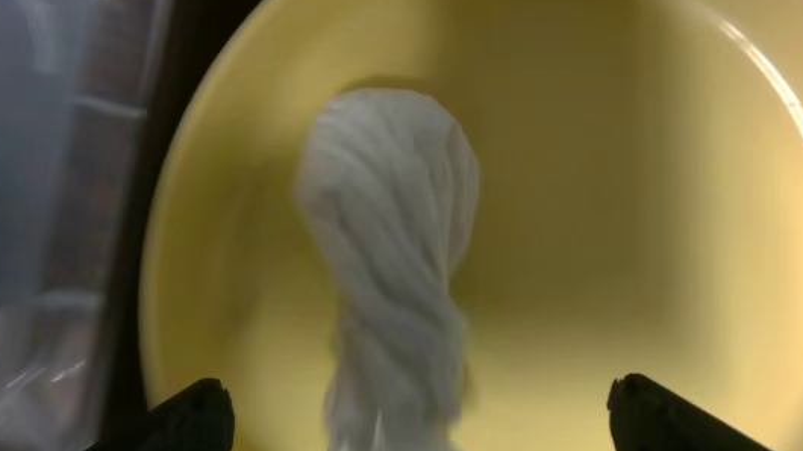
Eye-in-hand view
> Does the yellow plate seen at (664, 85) appear on the left or right relative to the tool tip?
Confirmed: right.
> Tell me whether the jaws would still fall short of the yellow plate once pushed 100 millimeters along their axis.
no
> Estimate the vertical offset, in the gripper's own frame, from the end-effector axis to the yellow plate.
50 millimeters up in the tool frame.
